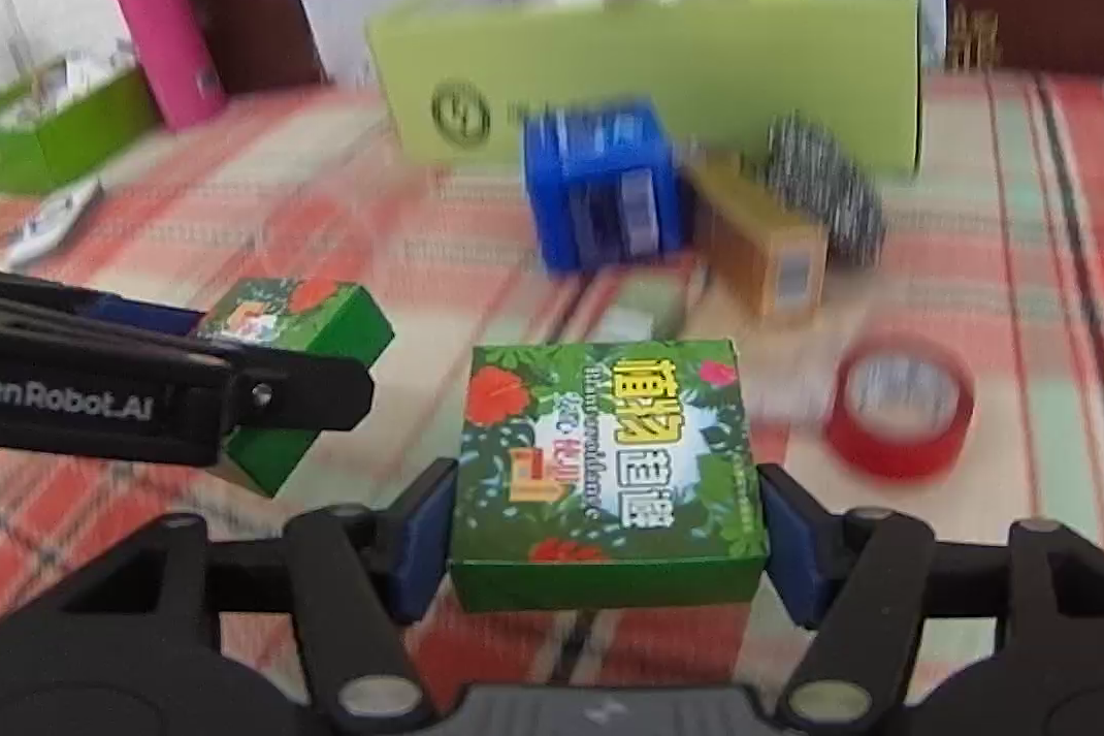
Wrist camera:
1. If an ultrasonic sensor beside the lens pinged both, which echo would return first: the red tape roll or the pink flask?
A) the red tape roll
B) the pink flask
A
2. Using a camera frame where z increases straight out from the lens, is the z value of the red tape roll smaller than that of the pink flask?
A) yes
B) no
A
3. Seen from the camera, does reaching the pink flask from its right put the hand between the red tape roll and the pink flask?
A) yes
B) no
A
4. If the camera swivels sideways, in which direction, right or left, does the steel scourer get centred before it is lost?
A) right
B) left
A
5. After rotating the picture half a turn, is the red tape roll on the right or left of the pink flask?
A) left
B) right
A
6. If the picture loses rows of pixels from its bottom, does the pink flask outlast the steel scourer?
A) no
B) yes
B
